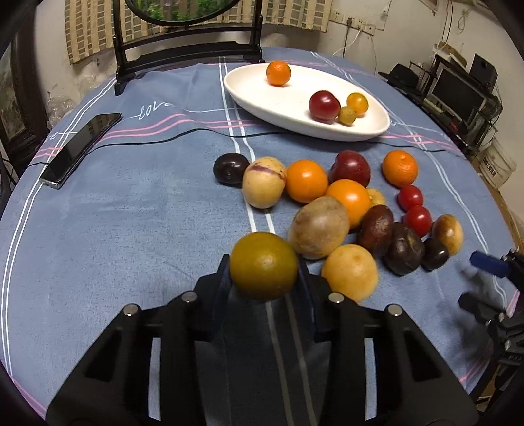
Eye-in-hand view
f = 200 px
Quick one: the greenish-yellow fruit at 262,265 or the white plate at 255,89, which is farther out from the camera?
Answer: the white plate
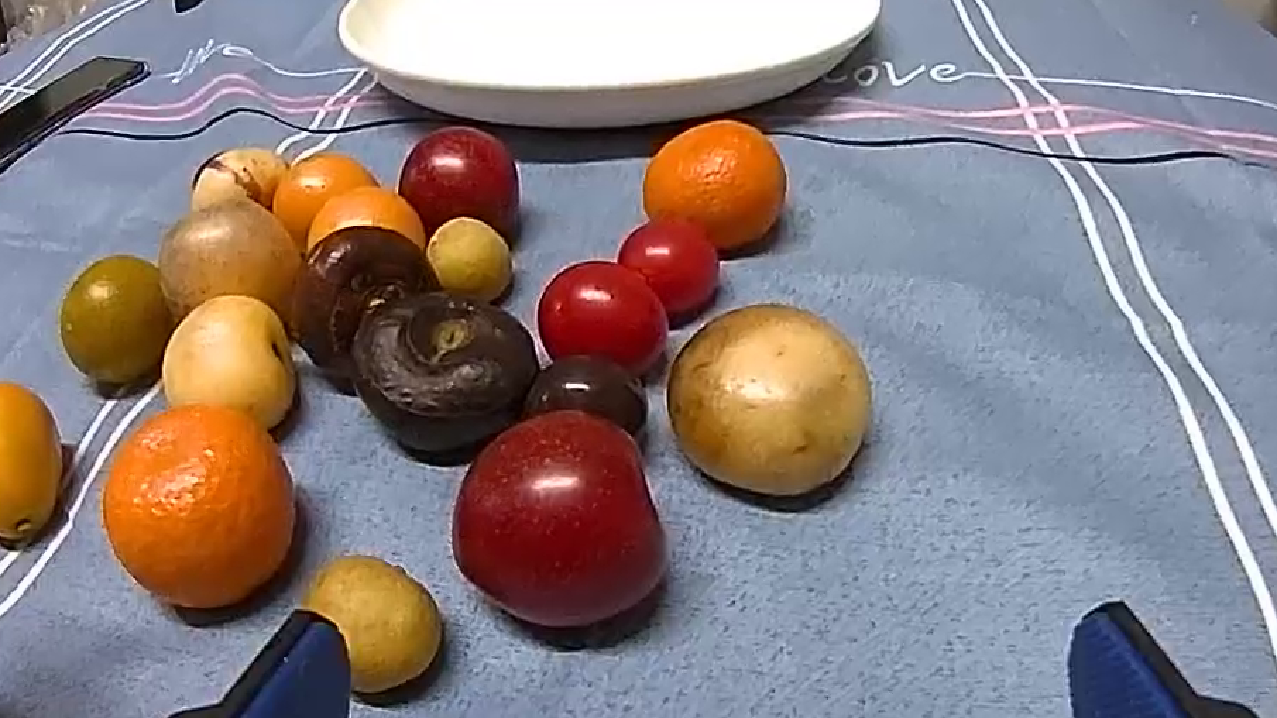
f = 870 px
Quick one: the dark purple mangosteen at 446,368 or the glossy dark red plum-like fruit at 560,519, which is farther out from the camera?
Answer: the dark purple mangosteen
